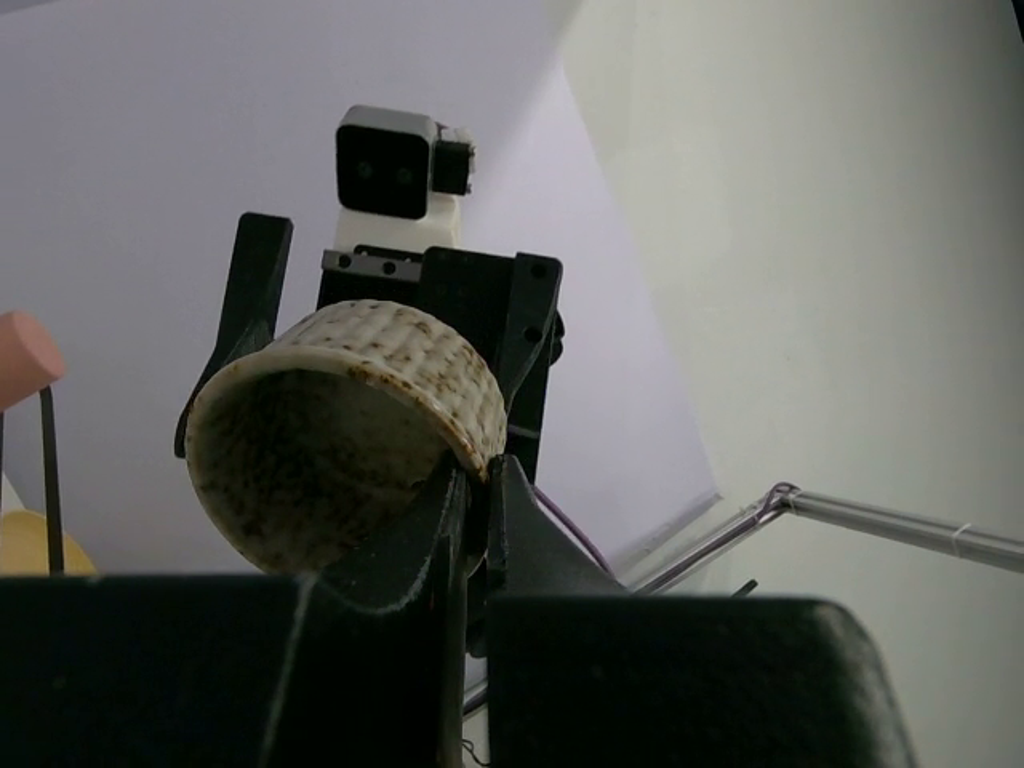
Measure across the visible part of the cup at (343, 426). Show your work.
Physical size ≈ 7.3 cm
Endpoints: (202, 504), (475, 354)
Size in the image = √((475 - 202)² + (504 - 354)²) = 311 px
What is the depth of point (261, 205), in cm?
80.2
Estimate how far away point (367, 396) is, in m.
0.162
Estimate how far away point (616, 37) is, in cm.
102.2
